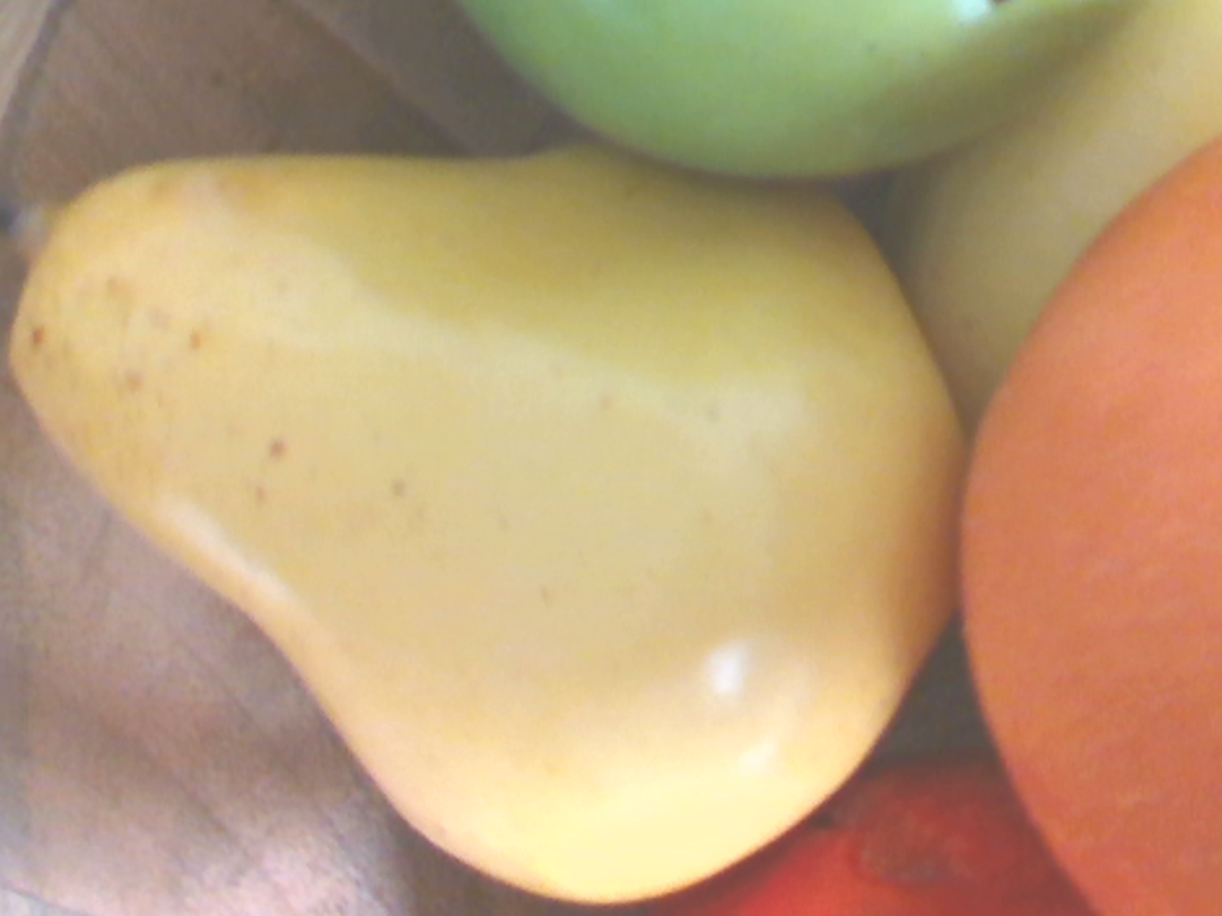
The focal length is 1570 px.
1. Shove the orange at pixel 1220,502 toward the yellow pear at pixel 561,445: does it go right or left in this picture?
Left
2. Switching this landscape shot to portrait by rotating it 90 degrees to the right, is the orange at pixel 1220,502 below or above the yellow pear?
Below
